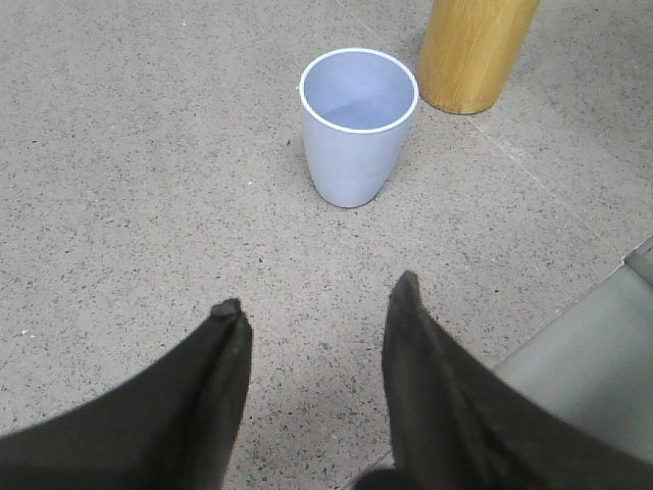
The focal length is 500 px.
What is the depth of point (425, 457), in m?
0.092
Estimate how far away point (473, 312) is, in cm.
36.3
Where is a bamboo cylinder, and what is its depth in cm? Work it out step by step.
Position in the image: (474, 36)
Endpoints: (425, 37), (512, 61)
Size in the image = √((512 − 425)² + (61 − 37)²) = 90 px
Real size ≈ 7.6 cm
Distance from the camera = focal length × real size ÷ size in the image = 500 × 7.6 ÷ 90 = 42.2 cm
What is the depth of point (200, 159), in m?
0.429
